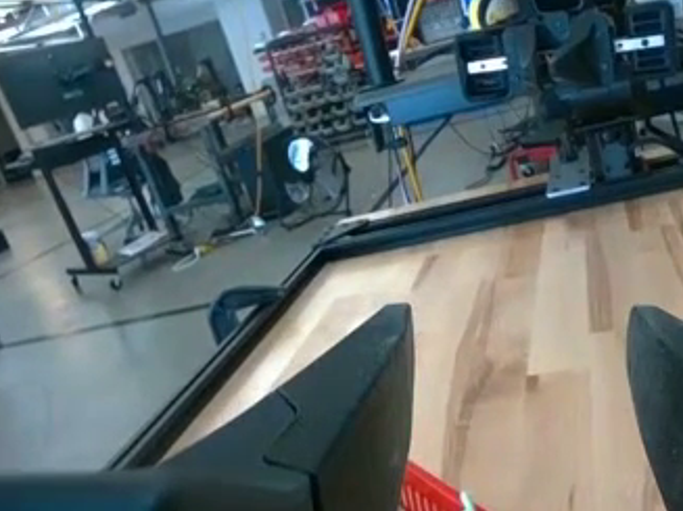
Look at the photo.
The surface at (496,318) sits 55.7 cm from the camera.
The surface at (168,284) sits 321.6 cm from the camera.
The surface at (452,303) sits 60.8 cm from the camera.
